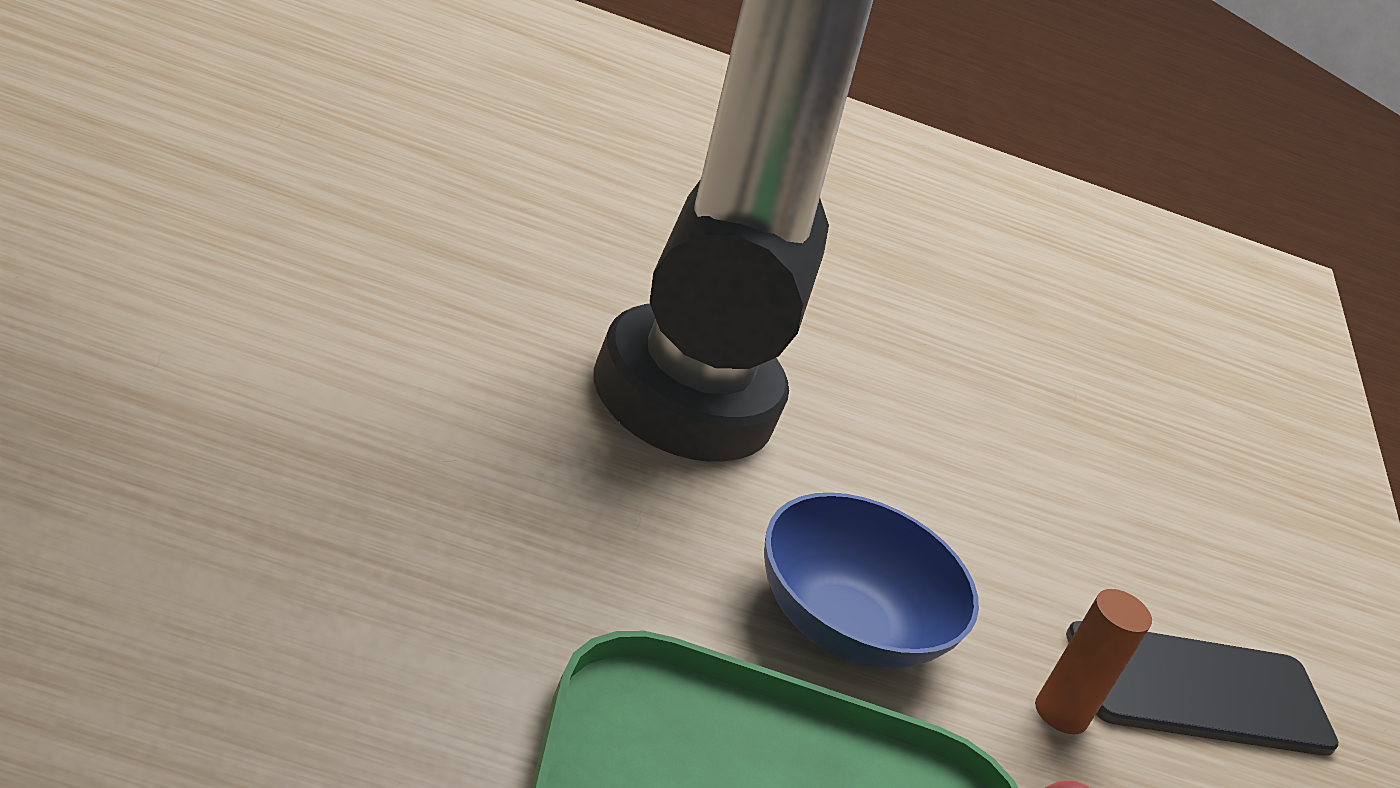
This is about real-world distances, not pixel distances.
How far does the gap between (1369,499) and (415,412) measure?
68.3 cm

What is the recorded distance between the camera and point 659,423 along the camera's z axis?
1.316 m

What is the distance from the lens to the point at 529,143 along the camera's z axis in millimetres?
1551

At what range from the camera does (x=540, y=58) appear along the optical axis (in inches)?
64.97

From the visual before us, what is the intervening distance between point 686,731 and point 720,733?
19mm

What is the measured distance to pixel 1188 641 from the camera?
4.402 ft

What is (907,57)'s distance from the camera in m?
3.704

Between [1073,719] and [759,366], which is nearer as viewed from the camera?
[1073,719]

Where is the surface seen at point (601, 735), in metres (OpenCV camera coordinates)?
(-0.049, 0.170, 1.124)

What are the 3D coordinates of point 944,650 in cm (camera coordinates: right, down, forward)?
(13.1, 13.7, 121.1)

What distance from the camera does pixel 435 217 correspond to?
4.729 ft

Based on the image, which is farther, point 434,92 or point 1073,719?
point 434,92

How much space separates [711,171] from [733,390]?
5.59 inches

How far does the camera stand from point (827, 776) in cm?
115.5

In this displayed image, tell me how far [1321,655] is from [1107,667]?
0.235 meters

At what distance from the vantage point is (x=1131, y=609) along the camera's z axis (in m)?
1.221

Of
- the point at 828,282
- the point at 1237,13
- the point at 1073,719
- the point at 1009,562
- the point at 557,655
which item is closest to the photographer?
the point at 557,655
